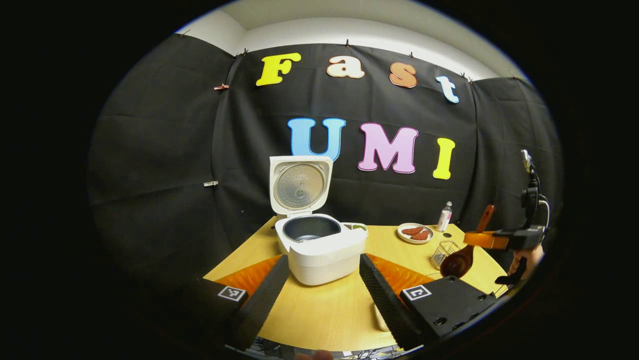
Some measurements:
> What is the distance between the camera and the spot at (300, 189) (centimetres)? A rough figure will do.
60 cm
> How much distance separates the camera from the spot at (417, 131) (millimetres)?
758 mm
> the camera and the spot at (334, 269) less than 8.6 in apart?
no
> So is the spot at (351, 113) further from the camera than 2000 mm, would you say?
no
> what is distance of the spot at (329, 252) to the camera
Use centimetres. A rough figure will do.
35 cm
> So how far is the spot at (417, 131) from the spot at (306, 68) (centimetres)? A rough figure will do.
81 cm
